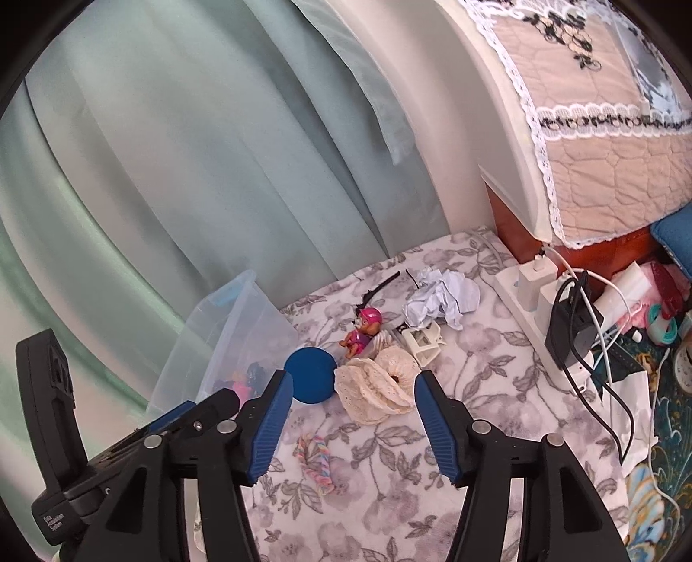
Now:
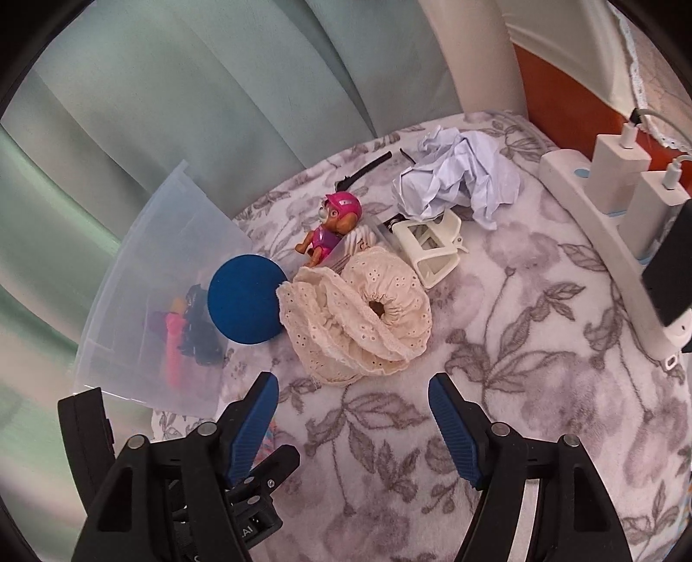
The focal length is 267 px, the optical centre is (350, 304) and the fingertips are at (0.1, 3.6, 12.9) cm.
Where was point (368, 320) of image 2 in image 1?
[391, 384]
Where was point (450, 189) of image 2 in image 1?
[433, 311]
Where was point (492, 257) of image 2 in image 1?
[460, 346]
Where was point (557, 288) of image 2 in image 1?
[497, 360]
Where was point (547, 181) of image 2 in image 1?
[498, 290]
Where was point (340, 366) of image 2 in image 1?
[375, 410]
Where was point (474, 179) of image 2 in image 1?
[446, 305]
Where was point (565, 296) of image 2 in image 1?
[502, 364]
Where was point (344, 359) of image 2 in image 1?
[379, 404]
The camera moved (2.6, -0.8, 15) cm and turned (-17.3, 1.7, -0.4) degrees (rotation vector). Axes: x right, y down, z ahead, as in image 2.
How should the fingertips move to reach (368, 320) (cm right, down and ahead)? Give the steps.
Match in image 1: (391, 384)
Lens distortion: too large to triangulate
Depth ≈ 14.1 cm
Right of the camera = (x - centre x) * depth / focal length = (368 - 350) * 14.1 / 267 = 1.0 cm
Down from the camera = (y - centre y) * depth / focal length = (320 - 304) * 14.1 / 267 = 0.8 cm
Offset = (right, down, depth) - fingertips = (1.0, 0.8, 14.1) - (0.1, 3.6, 12.9) = (0.9, -2.8, 1.2) cm
Between the fingers? no
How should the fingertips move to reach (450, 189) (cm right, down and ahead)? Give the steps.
Match in image 1: (433, 311)
Lens distortion: too large to triangulate
Depth ≈ 15.9 cm
Right of the camera ≈ 6.7 cm
Down from the camera ≈ -7.8 cm
Offset = (right, down, depth) - fingertips = (6.7, -7.8, 15.9) - (0.1, 3.6, 12.9) = (6.6, -11.4, 3.0) cm
Between the fingers? no
